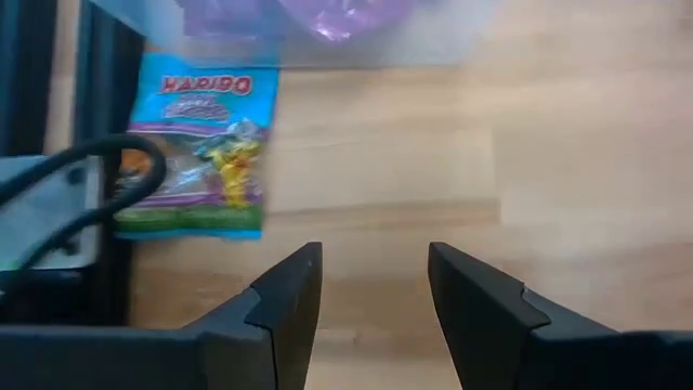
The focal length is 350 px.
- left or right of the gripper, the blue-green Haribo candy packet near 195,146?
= left
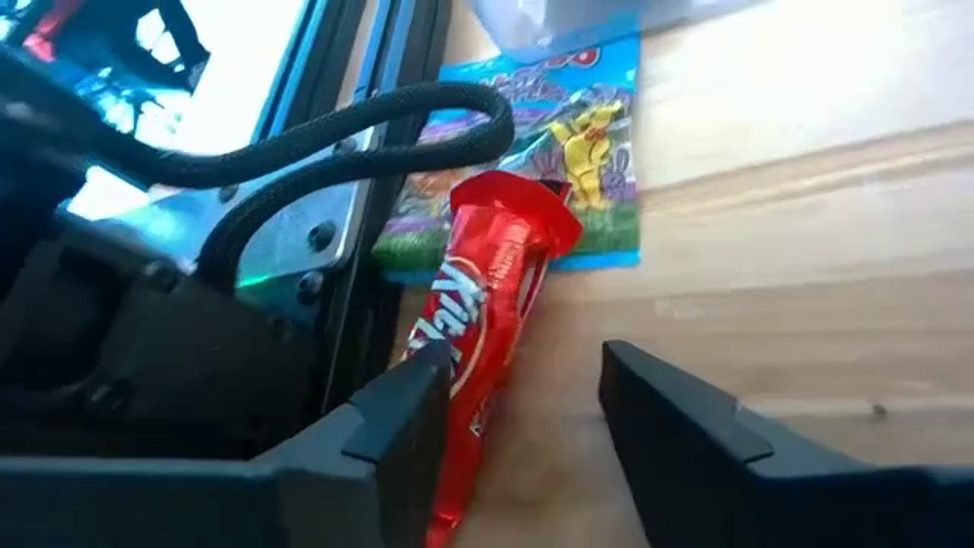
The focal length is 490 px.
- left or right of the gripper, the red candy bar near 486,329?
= left
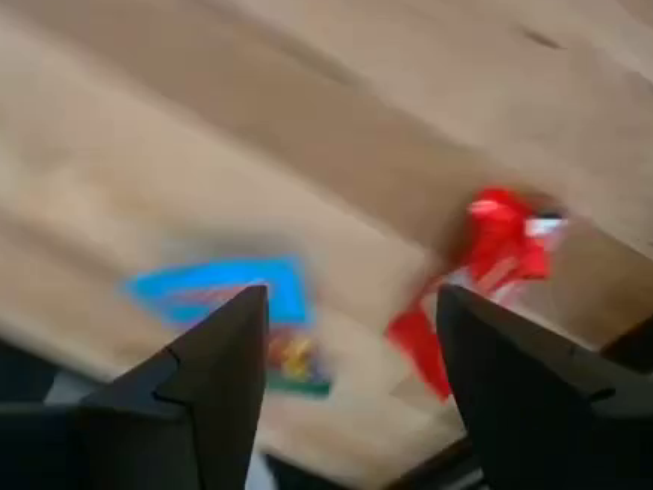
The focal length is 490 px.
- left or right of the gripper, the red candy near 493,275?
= right
